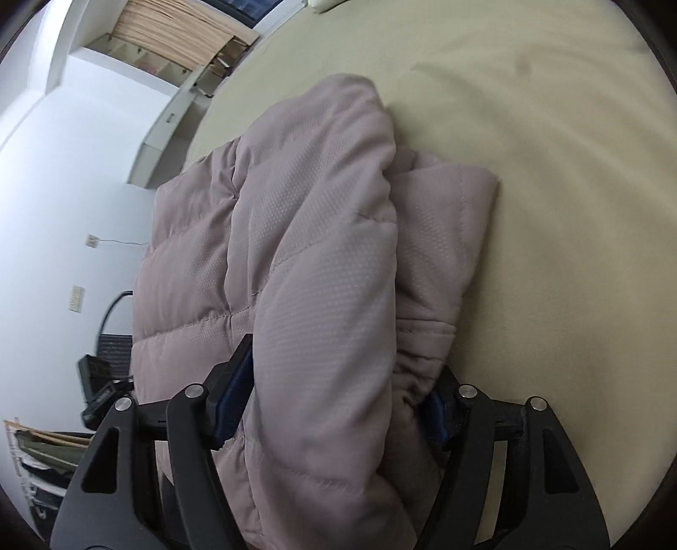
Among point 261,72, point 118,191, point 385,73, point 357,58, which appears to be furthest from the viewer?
point 118,191

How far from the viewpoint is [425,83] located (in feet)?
0.484

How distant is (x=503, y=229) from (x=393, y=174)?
0.179ft

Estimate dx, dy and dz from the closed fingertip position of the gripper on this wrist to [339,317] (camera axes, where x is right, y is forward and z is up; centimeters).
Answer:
(0.2, -5.1, 2.3)

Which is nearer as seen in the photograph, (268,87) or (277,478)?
(277,478)

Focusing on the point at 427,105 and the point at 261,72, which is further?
the point at 261,72

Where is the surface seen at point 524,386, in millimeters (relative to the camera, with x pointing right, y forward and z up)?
(72, 71, -43)

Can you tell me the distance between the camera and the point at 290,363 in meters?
0.082

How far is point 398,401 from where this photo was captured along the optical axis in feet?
0.261

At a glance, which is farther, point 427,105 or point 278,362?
point 427,105

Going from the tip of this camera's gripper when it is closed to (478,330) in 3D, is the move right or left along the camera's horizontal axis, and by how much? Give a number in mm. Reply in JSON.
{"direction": "right", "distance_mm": 59}

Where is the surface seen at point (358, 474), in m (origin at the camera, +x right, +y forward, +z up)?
(0.009, 0.066, -0.066)

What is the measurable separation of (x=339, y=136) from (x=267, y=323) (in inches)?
3.37

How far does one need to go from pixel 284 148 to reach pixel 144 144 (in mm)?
1962

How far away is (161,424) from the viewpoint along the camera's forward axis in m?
0.060

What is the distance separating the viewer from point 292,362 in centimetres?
8.2

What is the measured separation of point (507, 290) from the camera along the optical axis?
3.40 inches

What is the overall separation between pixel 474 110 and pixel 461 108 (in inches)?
0.40

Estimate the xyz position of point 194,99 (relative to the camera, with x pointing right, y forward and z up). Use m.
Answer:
(-1.252, 1.754, 1.579)

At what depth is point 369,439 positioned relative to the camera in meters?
0.068

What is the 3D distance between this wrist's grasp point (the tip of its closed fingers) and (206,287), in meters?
0.079

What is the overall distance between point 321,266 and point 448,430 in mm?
67

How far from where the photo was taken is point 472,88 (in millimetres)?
117

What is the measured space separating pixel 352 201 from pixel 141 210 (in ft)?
7.430

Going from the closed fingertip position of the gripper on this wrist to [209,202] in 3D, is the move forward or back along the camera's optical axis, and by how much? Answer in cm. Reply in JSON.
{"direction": "forward", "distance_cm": 3.9}

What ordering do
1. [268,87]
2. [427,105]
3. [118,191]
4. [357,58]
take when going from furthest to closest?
[118,191]
[268,87]
[357,58]
[427,105]

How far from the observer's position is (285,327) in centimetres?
8.7
